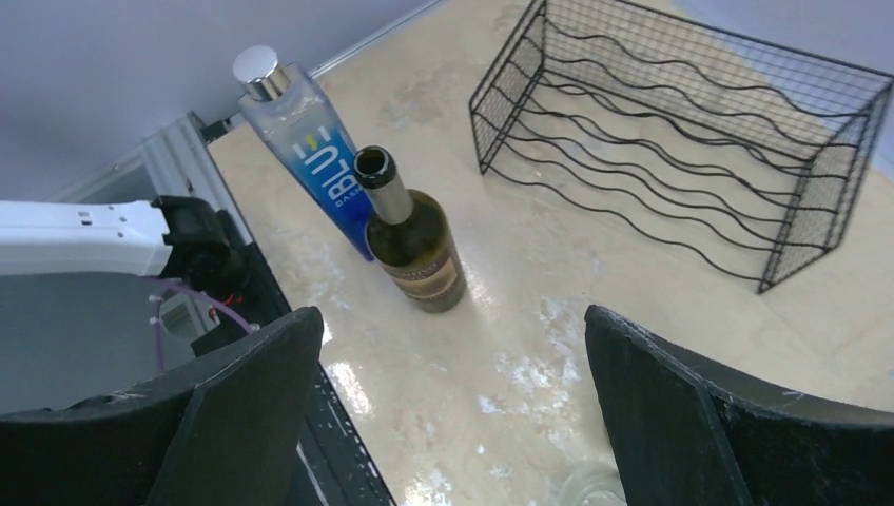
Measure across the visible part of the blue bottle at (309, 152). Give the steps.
True size ~ 5.8 cm
Endpoints: (289, 170), (343, 125)
Size in the image = sqrt((343 - 289)**2 + (170 - 125)**2) = 70 px
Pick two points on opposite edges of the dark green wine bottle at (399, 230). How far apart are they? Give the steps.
True size ~ 7.0 cm
Endpoints: (366, 241), (445, 216)
Size in the image = sqrt((445 - 366)**2 + (241 - 216)**2) = 83 px
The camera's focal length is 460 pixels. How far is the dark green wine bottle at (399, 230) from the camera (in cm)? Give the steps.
Distance from the camera = focal length * true size / size in the image = 460 * 7.0 / 83 = 38.8 cm
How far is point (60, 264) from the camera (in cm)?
40.0
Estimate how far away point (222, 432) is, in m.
0.086
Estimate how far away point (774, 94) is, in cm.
60.9
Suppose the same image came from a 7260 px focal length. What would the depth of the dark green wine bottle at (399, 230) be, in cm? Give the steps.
Distance from the camera = focal length * true size / size in the image = 7260 * 7.0 / 83 = 612.3 cm
